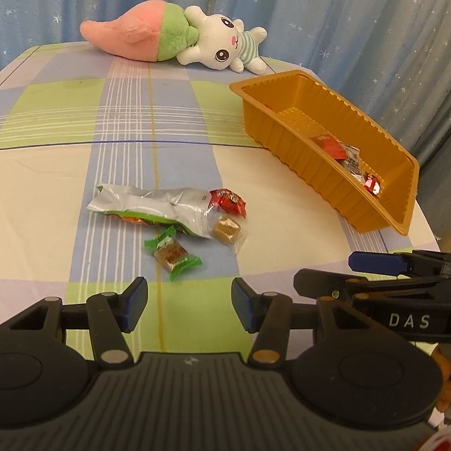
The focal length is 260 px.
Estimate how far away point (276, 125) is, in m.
0.277
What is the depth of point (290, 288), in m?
0.225
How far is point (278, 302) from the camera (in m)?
0.093
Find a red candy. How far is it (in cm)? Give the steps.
Location: (223, 198)
Edges: (211, 195), (244, 207)
Span in the image = √((244 - 211)² + (207 - 195)²) = 35 px
True span ≈ 3.6 cm
Depth = focal length × true span / span in the image = 260 × 3.6 / 35 = 26.7 cm
